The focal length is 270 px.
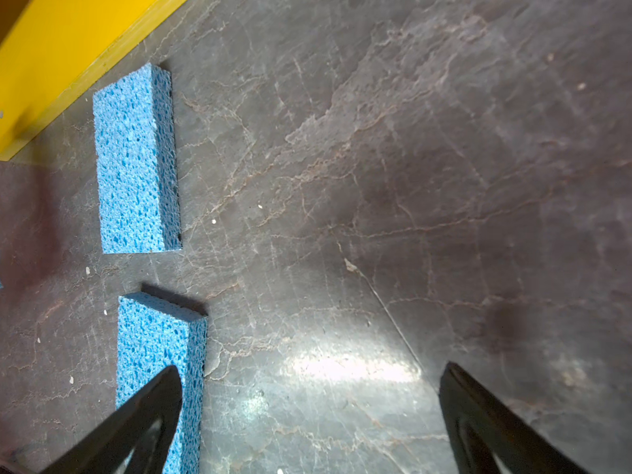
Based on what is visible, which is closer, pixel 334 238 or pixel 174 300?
pixel 334 238

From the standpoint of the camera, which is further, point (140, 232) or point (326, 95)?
point (140, 232)

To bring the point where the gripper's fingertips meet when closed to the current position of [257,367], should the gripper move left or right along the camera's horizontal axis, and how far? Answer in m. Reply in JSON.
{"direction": "left", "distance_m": 0.031}

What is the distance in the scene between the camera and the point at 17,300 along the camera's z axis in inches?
12.60

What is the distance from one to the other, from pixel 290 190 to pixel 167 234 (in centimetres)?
9.4

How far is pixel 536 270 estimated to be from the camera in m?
0.104

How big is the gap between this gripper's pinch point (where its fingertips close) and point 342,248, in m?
0.062

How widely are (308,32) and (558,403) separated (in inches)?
7.36

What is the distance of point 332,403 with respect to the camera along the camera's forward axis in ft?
0.469

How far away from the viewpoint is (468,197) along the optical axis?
11.2 centimetres

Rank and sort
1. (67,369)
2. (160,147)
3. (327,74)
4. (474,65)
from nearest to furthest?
(474,65) < (327,74) < (160,147) < (67,369)

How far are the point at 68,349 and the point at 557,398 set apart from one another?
0.384m

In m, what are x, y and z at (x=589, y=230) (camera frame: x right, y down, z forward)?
(0.096, -0.002, 0.097)

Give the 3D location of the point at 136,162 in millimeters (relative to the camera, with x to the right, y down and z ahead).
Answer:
(-126, -49, 182)

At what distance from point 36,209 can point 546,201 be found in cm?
43.9

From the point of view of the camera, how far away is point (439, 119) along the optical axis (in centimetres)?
11.5

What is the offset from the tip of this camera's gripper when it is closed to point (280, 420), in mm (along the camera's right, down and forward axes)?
(-16, 52, 63)

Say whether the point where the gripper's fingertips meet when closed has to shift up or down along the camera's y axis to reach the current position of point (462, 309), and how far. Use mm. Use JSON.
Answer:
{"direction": "up", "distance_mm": 20}

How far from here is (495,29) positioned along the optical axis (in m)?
0.105

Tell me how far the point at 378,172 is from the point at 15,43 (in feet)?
1.328

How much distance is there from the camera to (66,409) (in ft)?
0.899

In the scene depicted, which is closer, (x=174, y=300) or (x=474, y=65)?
(x=474, y=65)

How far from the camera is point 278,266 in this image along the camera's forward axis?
15.3 centimetres

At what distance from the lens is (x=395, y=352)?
0.419 ft

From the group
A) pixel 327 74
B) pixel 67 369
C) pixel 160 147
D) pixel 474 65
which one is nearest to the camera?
pixel 474 65

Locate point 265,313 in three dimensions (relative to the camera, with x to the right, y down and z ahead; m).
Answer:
(-0.030, 0.042, 0.159)

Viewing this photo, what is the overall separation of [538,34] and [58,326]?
1.397 ft
